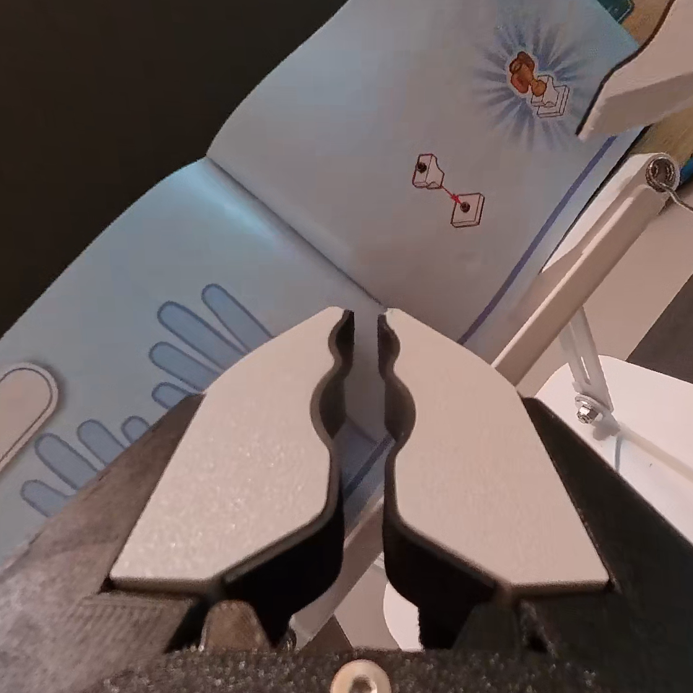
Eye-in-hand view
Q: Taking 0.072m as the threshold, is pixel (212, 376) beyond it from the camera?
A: yes
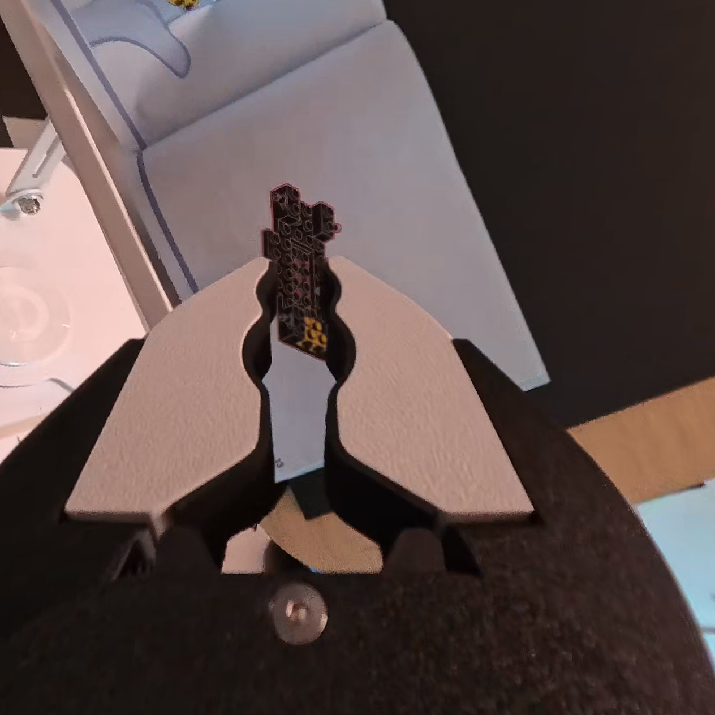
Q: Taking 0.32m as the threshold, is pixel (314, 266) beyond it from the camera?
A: no
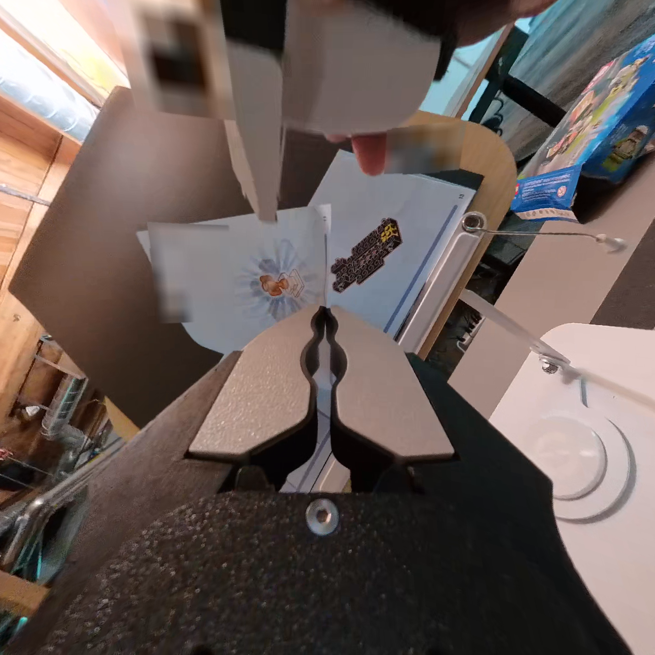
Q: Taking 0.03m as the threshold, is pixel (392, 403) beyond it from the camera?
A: yes
